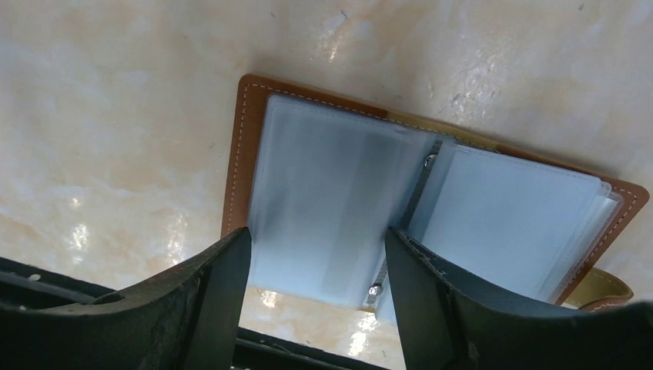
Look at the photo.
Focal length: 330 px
Prompt: i need the depth for point (423, 212)
Measure in centimetres.
Response: Its depth is about 13.9 centimetres.

Prompt: Tell me how far into the scene point (493, 274) sits, measured from the camera. Measure in centimetres.
Response: 14.5 centimetres or so.

Prompt: Could you estimate how far point (306, 303) is from the camera (centimetres)?
Response: 18.1 centimetres.

